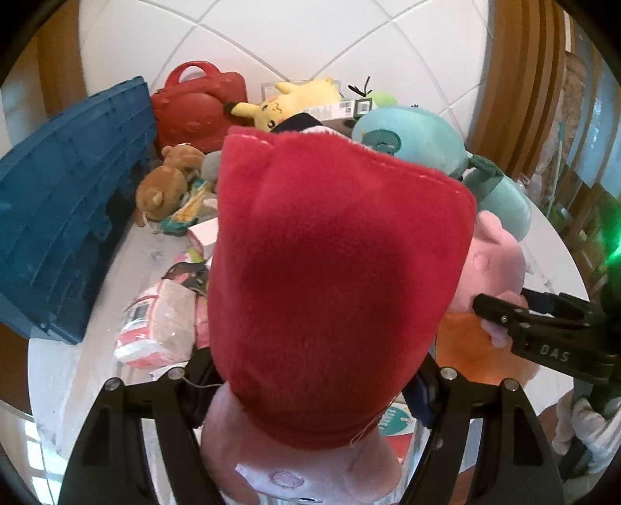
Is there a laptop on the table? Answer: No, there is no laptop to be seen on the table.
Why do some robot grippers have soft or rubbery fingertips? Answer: Soft fingertips grip better and are less likely to damage delicate objects.
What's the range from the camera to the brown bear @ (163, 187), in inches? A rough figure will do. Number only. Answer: 14
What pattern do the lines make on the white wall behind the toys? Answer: The lines form a diagonal grid of diamond-shaped tiles.
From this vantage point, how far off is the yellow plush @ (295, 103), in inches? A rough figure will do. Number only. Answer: 17
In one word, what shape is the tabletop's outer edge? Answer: Round
